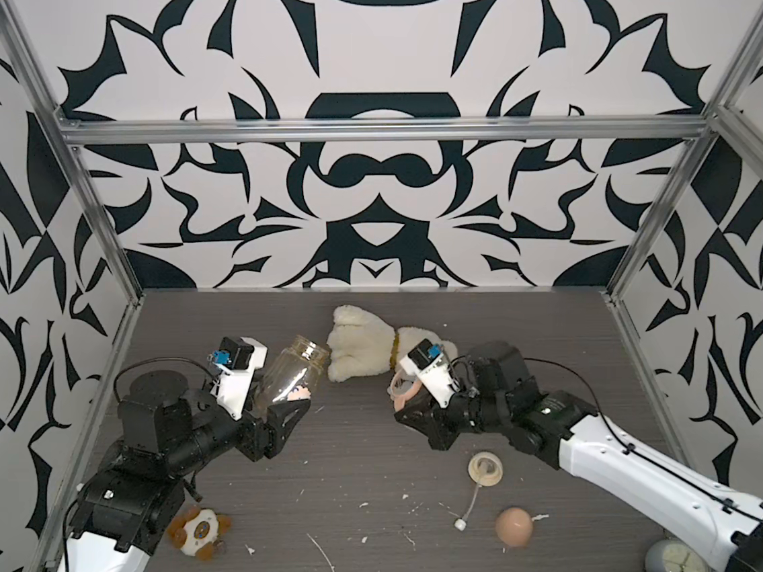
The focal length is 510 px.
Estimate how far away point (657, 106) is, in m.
0.933
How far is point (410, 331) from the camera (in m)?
1.047
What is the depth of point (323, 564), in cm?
83.9
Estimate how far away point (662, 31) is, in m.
0.837
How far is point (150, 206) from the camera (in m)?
1.092
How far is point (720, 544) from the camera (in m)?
0.441
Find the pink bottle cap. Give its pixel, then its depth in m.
(513, 527), 0.841 m
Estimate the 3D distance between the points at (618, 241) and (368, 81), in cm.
67.7
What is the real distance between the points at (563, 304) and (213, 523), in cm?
93.5
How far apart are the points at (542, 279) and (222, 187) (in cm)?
78.6
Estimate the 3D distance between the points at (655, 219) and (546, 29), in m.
0.491
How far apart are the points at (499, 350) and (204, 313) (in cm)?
83.7
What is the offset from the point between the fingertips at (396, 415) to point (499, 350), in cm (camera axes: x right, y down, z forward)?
11.2, -10.4, -16.5
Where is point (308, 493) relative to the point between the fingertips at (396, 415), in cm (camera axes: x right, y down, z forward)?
-14.9, 15.8, 12.4
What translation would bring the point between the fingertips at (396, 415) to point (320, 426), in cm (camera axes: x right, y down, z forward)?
-13.2, 5.2, 21.6
